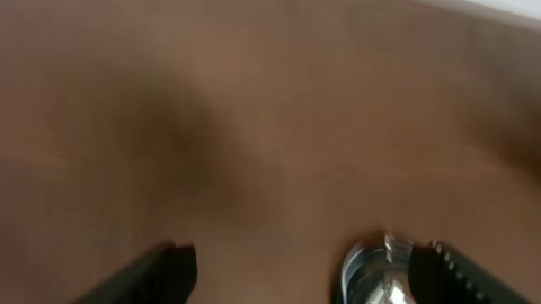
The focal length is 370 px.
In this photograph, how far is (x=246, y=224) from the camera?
0.347 meters

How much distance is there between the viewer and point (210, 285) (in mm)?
316

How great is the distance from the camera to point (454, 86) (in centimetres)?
52.7

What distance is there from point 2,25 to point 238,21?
236 millimetres

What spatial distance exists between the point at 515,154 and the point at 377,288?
320 millimetres

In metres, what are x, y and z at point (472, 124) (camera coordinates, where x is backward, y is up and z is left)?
(-0.500, 0.039, -0.291)

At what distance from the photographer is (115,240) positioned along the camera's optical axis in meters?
0.312

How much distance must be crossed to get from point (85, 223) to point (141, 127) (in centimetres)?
9.7

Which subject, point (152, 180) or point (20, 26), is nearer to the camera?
point (152, 180)

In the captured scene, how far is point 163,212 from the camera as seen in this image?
33.1 centimetres

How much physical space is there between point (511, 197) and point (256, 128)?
1.148 feet

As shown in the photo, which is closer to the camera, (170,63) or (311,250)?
(311,250)

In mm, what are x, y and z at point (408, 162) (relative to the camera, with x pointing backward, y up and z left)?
(-434, -13, -169)

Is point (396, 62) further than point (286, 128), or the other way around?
point (396, 62)

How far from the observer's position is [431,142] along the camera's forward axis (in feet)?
1.512

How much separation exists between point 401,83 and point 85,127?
0.387 meters

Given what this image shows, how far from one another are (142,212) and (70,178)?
6.5 centimetres

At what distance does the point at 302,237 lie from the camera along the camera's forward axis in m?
0.356

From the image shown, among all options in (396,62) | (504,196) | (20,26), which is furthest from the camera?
(396,62)

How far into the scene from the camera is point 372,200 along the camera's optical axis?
39.6 centimetres

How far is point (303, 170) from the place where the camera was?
38.8 cm

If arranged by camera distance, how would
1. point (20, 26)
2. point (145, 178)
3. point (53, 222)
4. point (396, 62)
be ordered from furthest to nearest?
point (396, 62) > point (20, 26) > point (145, 178) > point (53, 222)

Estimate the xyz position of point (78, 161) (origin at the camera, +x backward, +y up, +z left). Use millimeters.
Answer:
(-330, -8, 164)
